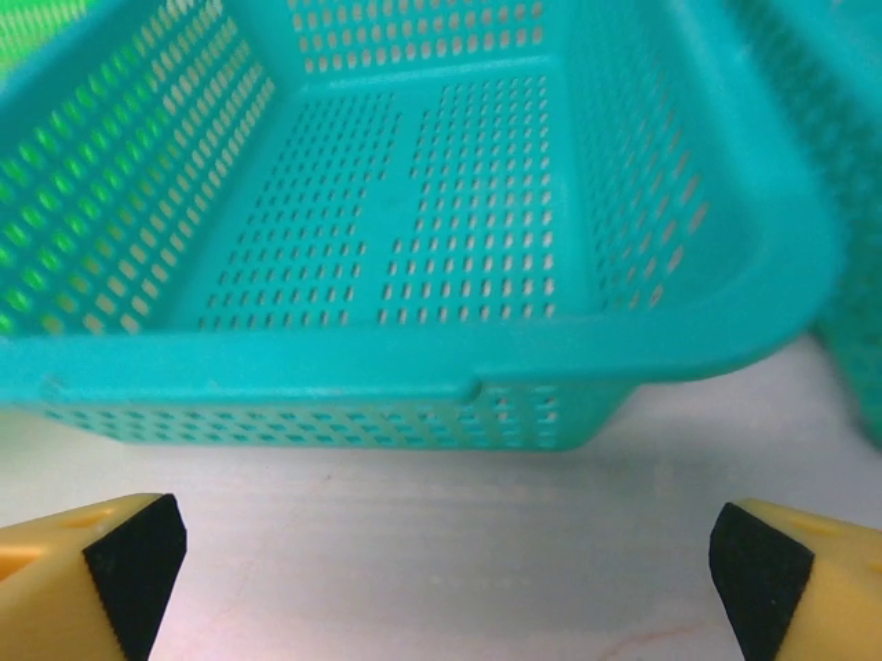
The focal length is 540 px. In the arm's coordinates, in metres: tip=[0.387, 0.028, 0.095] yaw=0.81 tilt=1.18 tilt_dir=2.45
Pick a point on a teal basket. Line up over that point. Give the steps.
Teal basket: pixel (414, 344)
Where the gripper would land: (490, 629)
Gap right in the image ≈ -0.003 m
Gap up in the image ≈ 0.023 m
Image right, in the arm's axes = (cos(yaw), sin(yaw)) = (cos(0.81), sin(0.81)) = (0.689, 0.724)
Image up, in the arm's axes = (-sin(yaw), cos(yaw)) = (-0.724, 0.689)
Move = gap right × image right + gap up × image up = -0.003 × (0.689, 0.724) + 0.023 × (-0.724, 0.689) = (-0.019, 0.014) m
Target = tip + move = (0.387, 0.028) + (-0.019, 0.014) = (0.368, 0.042) m
Length of the move = √((-0.019)² + 0.014²) = 0.024 m
Already lined up (within 0.02 m)? 0.024 ≥ 0.02, so no
